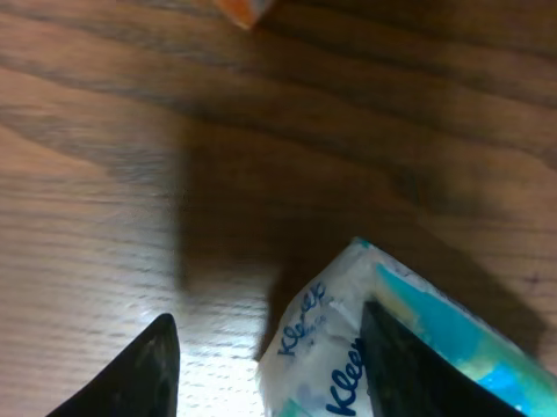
Horizontally speaking, is the blue Kleenex tissue pack at pixel (x=382, y=352) right of the tool tip? Reply YES or NO. Answer: YES
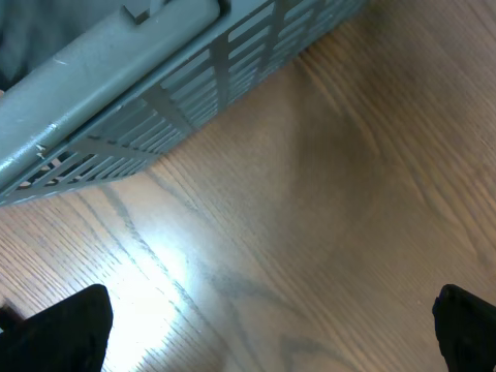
Horizontally speaking, is the grey basket at pixel (x=149, y=73) right of the tool tip? Reply YES or NO. Answer: NO
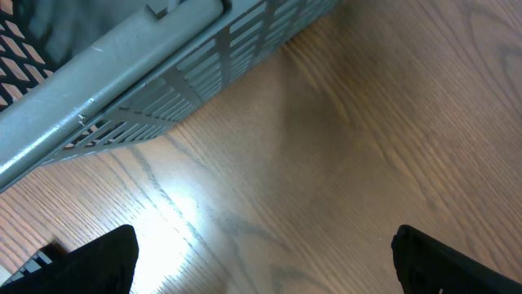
Horizontally speaking, is the grey basket at pixel (x=142, y=73) right of the tool tip? Reply YES or NO. Answer: NO
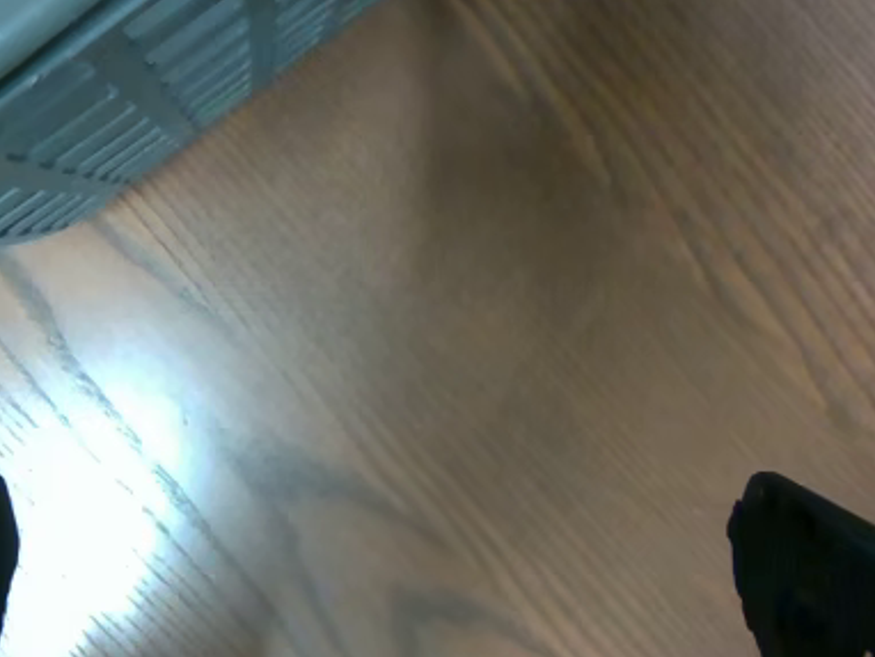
Horizontally speaking, is the grey basket at pixel (x=8, y=62) right of the tool tip? Reply YES or NO. Answer: NO
